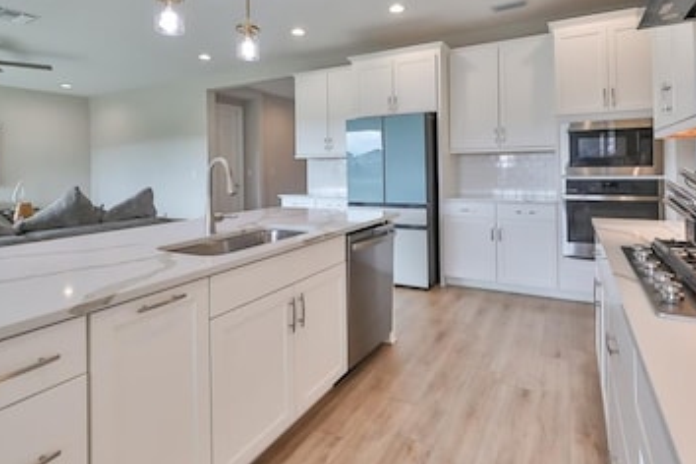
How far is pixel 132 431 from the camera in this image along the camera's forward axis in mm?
1287

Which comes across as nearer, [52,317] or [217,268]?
[52,317]

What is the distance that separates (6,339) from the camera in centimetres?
98

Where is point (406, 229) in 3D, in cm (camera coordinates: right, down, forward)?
(57, -9, 393)

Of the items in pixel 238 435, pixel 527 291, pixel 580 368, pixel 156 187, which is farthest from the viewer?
pixel 156 187

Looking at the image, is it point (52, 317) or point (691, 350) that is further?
point (52, 317)

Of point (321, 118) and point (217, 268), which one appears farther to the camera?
point (321, 118)

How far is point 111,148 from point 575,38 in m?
7.21

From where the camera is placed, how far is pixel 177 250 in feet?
6.05

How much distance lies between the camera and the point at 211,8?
3296 millimetres

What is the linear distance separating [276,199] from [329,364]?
5.30 metres

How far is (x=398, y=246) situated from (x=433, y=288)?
19.9 inches

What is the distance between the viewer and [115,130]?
7.04 meters

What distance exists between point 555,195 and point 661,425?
10.8ft

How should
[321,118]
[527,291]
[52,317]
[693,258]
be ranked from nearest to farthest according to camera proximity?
1. [52,317]
2. [693,258]
3. [527,291]
4. [321,118]

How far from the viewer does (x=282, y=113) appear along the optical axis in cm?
718

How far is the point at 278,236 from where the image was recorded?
7.13 feet

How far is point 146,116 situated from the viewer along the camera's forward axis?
6.63 metres

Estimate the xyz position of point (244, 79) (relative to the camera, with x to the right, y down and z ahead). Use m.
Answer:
(-1.40, -2.16, 5.42)

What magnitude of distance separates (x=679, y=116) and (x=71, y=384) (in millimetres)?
2242

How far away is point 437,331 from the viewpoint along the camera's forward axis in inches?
120

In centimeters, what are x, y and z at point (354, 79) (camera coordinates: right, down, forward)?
(8, -167, 412)

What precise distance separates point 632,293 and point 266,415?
54.8 inches
